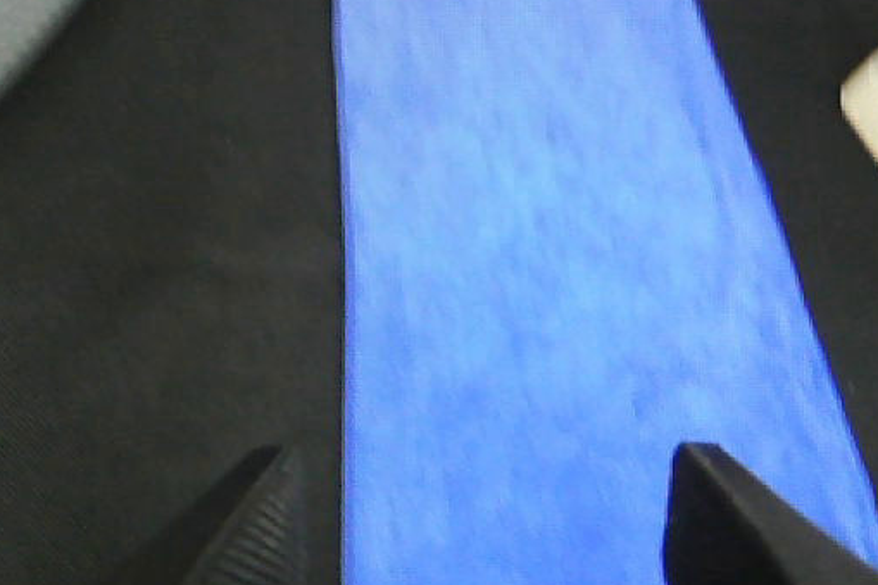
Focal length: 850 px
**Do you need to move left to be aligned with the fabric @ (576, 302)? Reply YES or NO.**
NO

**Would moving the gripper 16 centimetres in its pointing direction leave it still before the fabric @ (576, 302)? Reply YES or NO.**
YES

